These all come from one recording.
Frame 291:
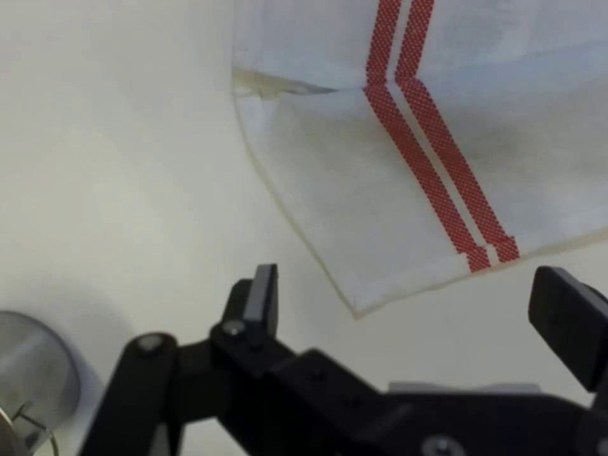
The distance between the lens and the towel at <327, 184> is 24.2 cm.
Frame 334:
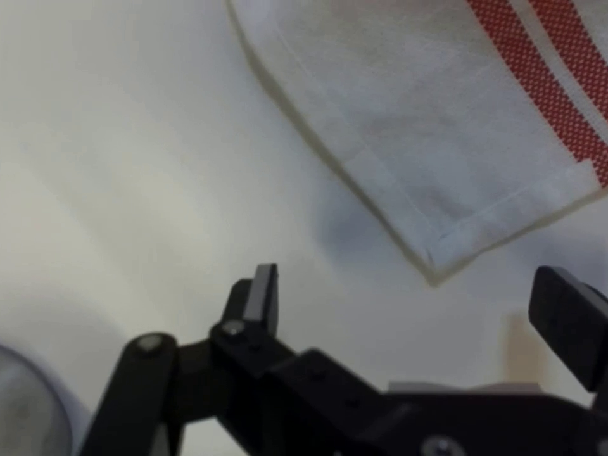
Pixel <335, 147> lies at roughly 17.6 cm from the camera.
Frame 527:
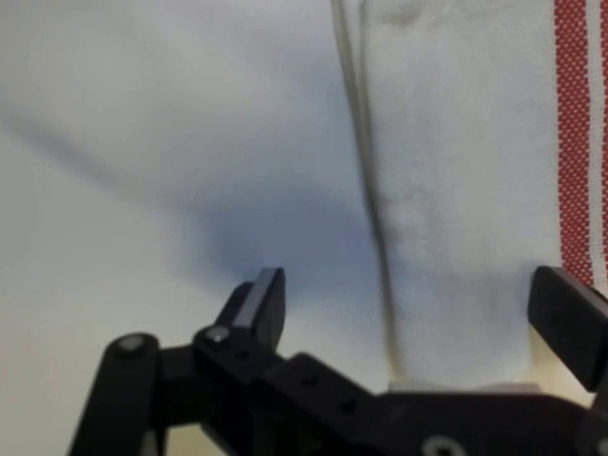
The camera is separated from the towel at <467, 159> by 14.7 cm.
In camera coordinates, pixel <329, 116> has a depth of 14.5 cm.
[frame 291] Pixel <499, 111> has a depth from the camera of 21.6 cm.
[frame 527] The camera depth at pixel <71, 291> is 15.3 cm.
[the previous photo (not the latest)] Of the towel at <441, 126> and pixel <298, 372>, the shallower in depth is pixel <298, 372>.
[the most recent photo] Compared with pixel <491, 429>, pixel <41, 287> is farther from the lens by 6.6 cm.
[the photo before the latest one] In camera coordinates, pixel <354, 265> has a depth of 18.8 cm.
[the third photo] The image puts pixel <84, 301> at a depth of 15.4 cm.
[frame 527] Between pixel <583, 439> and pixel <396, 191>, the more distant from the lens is pixel <396, 191>.
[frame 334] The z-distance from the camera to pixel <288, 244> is 19.0 cm.
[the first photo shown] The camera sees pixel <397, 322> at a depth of 25.9 cm.
